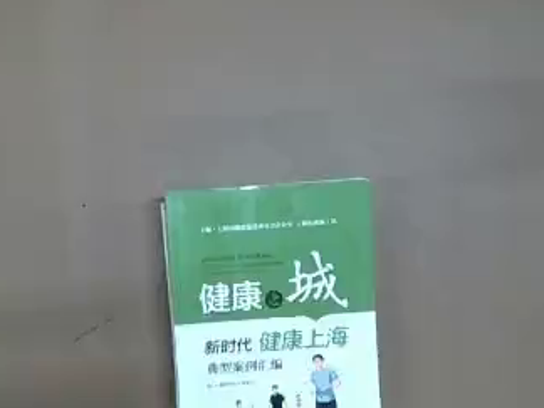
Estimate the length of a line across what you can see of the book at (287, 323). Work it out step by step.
True size ≈ 17.2 cm
Edges: (174, 331), (375, 318)
Apparent size = √((375 - 174)² + (331 - 318)²) = 201 px
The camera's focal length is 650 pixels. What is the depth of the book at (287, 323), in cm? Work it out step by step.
Distance = focal length × true size / apparent size = 650 × 17.2 / 201 = 55.6 cm
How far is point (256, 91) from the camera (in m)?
0.587
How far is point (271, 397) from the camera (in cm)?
55.6
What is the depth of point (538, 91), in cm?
59.3
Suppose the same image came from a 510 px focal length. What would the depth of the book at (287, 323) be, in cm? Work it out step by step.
Distance = focal length × true size / apparent size = 510 × 17.2 / 201 = 43.6 cm
